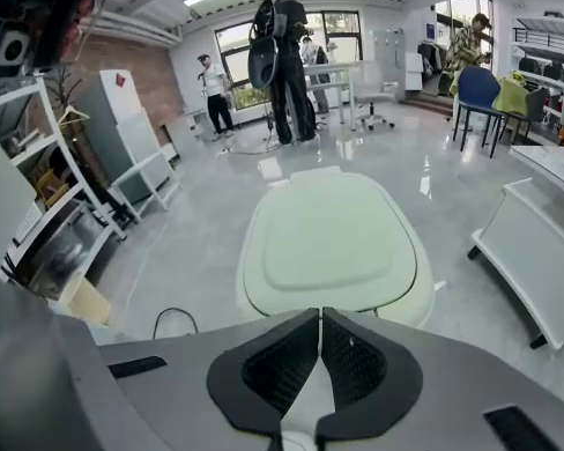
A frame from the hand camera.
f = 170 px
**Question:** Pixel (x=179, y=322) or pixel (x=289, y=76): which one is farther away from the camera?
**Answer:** Pixel (x=289, y=76).

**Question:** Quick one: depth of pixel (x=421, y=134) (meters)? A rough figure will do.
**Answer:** 1.4 m.

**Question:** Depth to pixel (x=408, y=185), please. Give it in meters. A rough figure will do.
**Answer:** 0.8 m.

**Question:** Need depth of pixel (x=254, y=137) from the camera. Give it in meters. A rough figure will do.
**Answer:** 2.7 m.

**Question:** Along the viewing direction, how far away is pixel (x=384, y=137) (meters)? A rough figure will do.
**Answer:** 1.5 m.

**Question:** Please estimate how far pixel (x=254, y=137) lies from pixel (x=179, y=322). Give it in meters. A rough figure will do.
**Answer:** 2.7 m.

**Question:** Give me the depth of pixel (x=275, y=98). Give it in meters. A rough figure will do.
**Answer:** 1.5 m.

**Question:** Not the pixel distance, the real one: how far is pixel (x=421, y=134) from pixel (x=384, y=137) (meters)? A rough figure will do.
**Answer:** 0.5 m.

